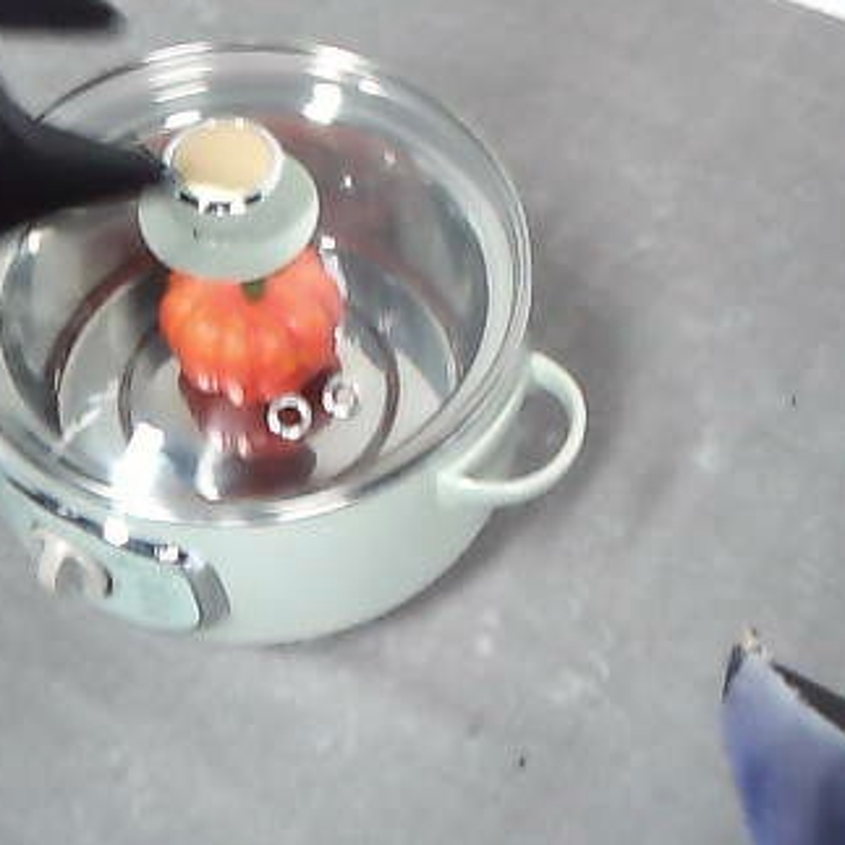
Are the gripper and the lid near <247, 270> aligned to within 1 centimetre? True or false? false
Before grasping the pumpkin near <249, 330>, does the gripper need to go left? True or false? true
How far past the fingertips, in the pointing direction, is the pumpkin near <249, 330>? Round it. 38 centimetres
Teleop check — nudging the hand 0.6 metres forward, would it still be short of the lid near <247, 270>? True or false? false
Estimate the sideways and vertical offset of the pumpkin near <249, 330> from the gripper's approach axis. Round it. left by 3 centimetres / down by 6 centimetres
